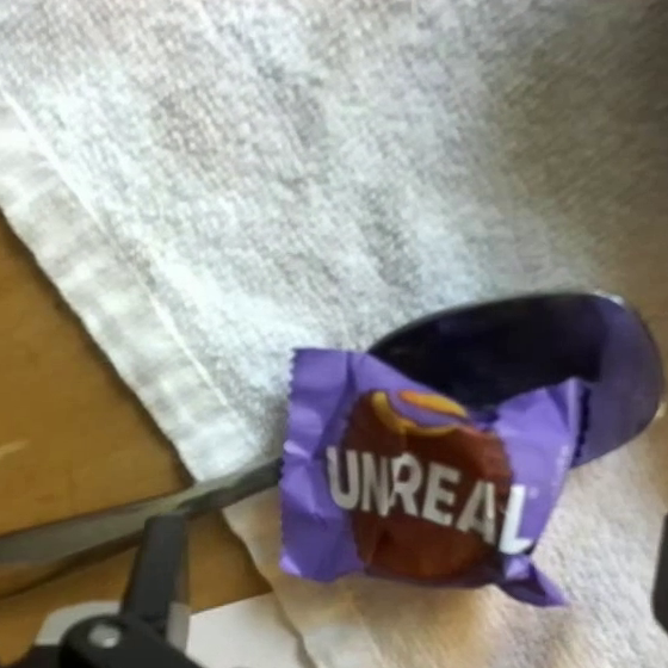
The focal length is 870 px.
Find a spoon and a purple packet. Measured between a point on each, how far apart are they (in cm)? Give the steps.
Spoon: at (489, 350), depth ≈ 16.0 cm
Purple packet: at (420, 481), depth ≈ 14.9 cm
Difference across the image ≈ 2.8 cm
Depth difference = 16.0 - 14.9 = 1.1 cm
Straight-line distance = sqrt(difference across the image^2 + depth difference^2) = sqrt(2.8^2 + 1.1^2) = 3.0 cm
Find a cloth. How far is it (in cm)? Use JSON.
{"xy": [288, 171], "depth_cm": 17.3}
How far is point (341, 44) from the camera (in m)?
0.165
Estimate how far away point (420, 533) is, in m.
0.154
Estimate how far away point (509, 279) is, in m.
0.173
